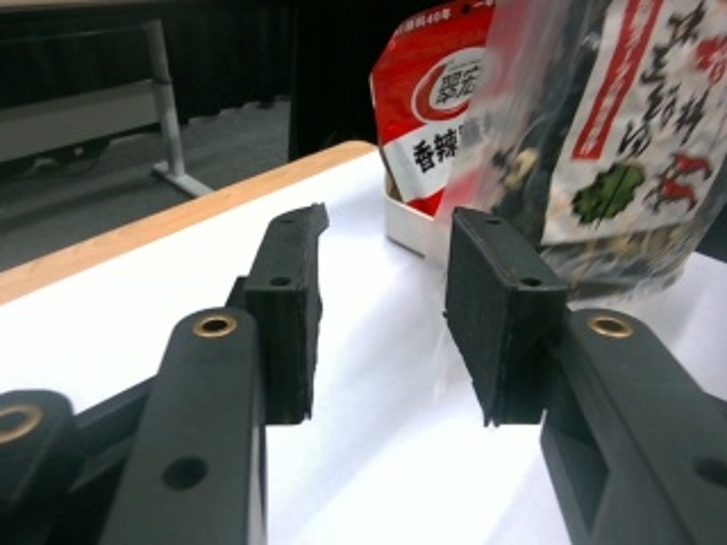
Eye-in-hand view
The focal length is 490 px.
ok so point (587, 319) and point (375, 525), which one is further away from the camera in this shot
Answer: It's point (375, 525).
closer one? the red packet @ (430, 103) / point (546, 502)
Answer: Point (546, 502) is nearer the lens.
Is the white tray @ (407, 225) more than 39 in from where the picture was taken? (Y/N)
Answer: N
Give the depth of point (357, 126) relative to the camera. Measure in inches.
Answer: That's 61.2 in.
